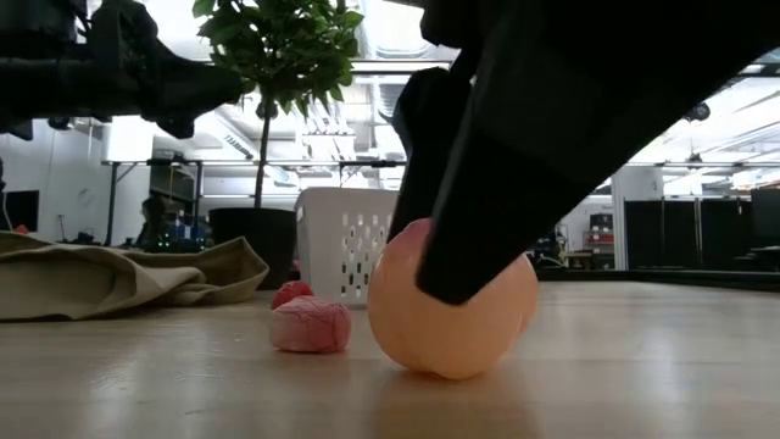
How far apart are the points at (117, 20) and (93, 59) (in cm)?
3.6
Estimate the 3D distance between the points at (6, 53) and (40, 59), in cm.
4.0
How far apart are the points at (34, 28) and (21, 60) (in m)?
0.033
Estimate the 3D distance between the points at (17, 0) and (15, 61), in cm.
5.9
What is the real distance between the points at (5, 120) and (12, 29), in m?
0.083
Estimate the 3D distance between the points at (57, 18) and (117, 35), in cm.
13.8
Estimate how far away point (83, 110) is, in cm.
38.0
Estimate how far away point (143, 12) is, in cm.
40.6
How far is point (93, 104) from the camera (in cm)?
37.6
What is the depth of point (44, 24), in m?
0.370
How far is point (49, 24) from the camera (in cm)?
37.4
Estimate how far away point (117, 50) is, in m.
0.309
